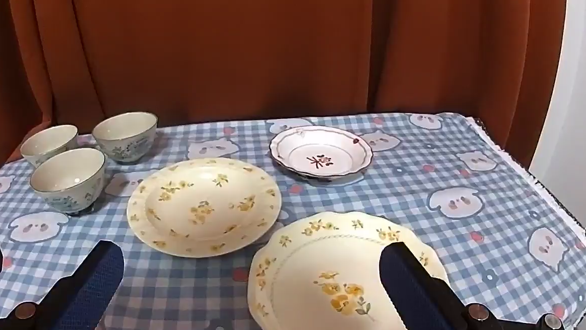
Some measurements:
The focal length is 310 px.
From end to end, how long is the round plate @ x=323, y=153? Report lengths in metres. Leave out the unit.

0.173

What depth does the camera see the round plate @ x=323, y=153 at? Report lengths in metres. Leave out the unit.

0.549

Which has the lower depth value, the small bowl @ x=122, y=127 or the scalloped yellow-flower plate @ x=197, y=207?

scalloped yellow-flower plate

